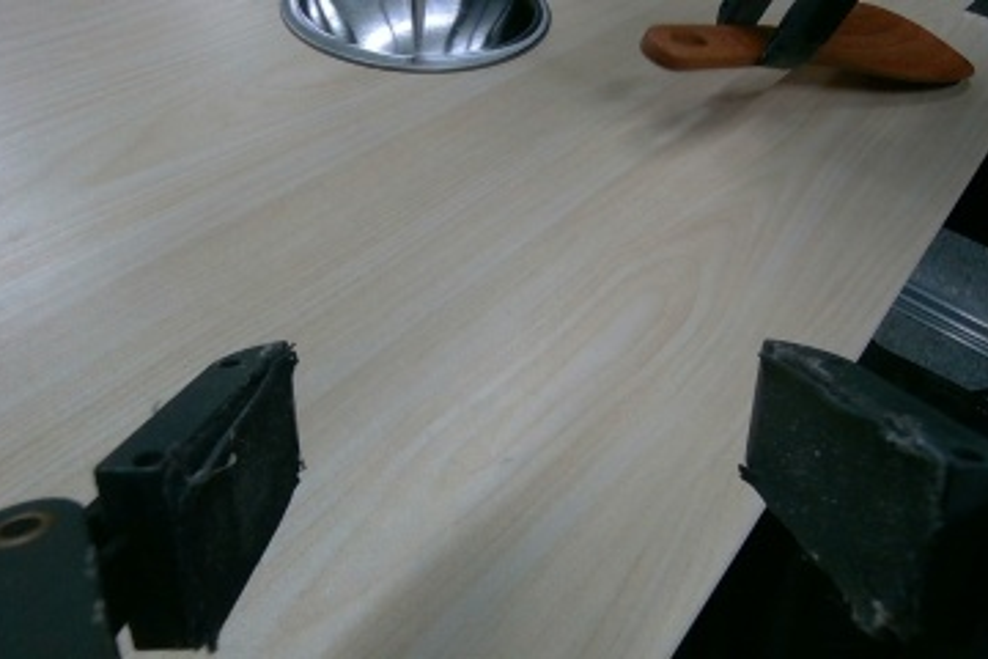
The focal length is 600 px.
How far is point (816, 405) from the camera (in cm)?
7.9
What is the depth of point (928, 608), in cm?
6.3
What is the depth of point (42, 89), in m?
0.252
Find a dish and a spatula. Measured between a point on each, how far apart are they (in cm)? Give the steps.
Dish: at (415, 28), depth ~ 30.4 cm
Spatula: at (879, 45), depth ~ 30.3 cm
Offset across the image ~ 23.8 cm
Depth offset = 30.4 - 30.3 = 0.1 cm
Total distance = sqrt(offset across the image**2 + depth offset**2) = sqrt(23.8**2 + 0.1**2) = 23.8 cm
